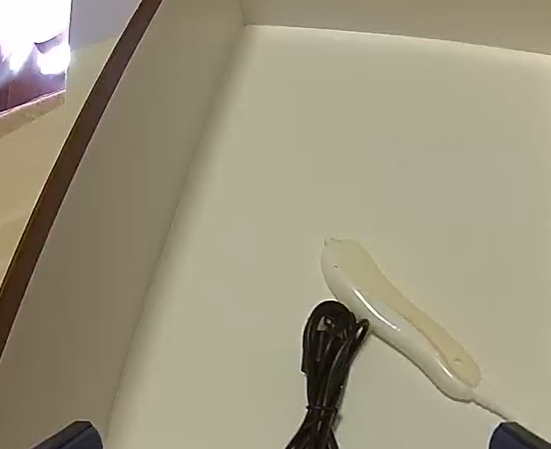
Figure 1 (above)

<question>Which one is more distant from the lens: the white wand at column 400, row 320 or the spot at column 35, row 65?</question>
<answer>The spot at column 35, row 65</answer>
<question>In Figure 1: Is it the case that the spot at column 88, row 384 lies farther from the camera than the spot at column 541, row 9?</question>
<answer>No</answer>
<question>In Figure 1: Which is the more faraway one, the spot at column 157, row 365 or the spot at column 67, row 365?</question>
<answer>The spot at column 157, row 365</answer>
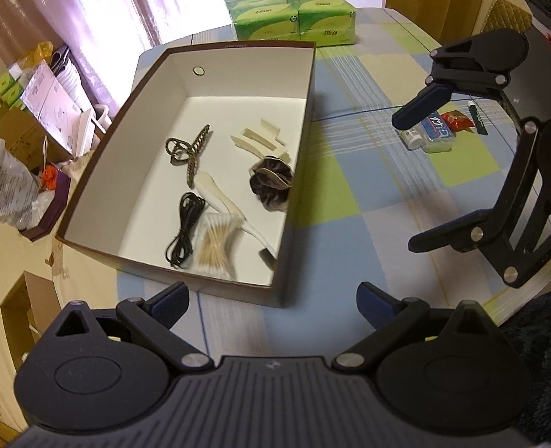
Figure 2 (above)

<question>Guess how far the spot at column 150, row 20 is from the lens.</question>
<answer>100.5 cm</answer>
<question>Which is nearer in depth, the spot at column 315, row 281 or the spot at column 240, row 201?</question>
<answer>The spot at column 315, row 281</answer>
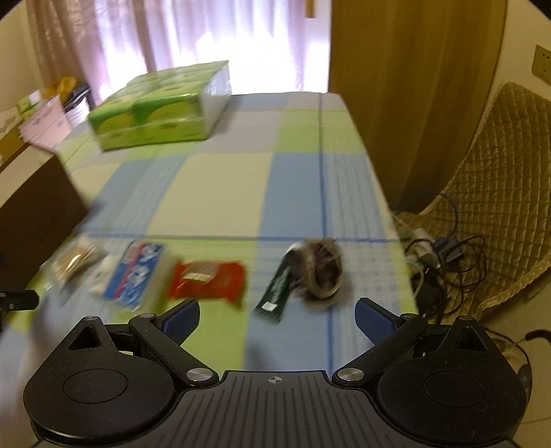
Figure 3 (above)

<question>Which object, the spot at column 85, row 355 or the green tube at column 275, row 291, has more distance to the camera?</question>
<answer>The green tube at column 275, row 291</answer>
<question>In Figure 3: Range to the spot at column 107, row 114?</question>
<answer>37.9 cm</answer>
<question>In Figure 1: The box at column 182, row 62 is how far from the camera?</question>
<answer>32.4 cm</answer>
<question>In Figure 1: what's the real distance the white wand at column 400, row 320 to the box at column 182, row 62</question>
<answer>18.4 cm</answer>
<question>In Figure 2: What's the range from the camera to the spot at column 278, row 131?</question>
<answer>34.6 cm</answer>
